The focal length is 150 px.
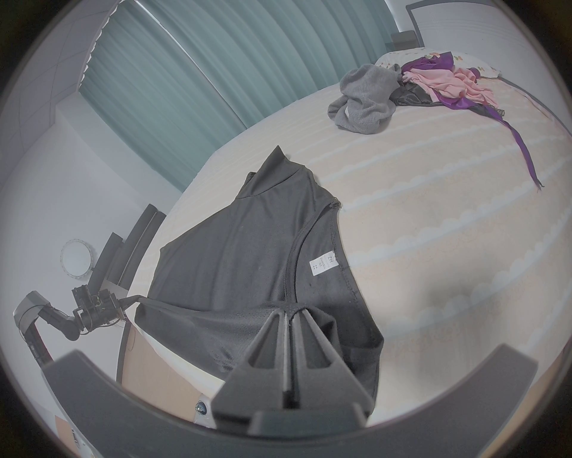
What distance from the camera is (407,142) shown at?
20.5 cm

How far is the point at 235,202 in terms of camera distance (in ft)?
1.196

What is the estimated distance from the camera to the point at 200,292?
0.827ft

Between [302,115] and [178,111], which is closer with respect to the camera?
[302,115]

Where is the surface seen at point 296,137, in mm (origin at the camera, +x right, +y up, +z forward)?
(34, 282, 435)

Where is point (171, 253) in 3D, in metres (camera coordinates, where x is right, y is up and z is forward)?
(-0.373, -0.078, 0.427)

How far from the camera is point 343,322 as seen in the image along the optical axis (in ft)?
0.417

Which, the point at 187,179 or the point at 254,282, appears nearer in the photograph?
the point at 254,282

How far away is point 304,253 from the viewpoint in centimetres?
19.4

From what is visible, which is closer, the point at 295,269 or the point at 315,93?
the point at 295,269

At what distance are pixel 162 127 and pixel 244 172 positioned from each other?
1990 mm

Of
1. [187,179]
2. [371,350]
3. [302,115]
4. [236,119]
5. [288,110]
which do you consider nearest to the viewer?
[371,350]

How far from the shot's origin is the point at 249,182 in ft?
1.169

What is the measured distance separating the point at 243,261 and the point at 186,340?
0.519 feet

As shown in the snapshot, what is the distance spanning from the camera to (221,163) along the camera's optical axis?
2.576 ft

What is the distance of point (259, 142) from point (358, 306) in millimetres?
711

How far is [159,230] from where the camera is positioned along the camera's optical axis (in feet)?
2.567

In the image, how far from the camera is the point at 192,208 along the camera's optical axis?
0.587 meters

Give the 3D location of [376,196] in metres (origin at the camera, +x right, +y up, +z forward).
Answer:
(0.122, 0.044, 0.188)

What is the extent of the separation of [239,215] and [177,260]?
0.807 feet

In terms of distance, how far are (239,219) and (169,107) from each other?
2.014m

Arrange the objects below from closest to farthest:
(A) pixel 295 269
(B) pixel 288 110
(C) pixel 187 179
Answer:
(A) pixel 295 269 < (B) pixel 288 110 < (C) pixel 187 179

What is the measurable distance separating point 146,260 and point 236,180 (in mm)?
657
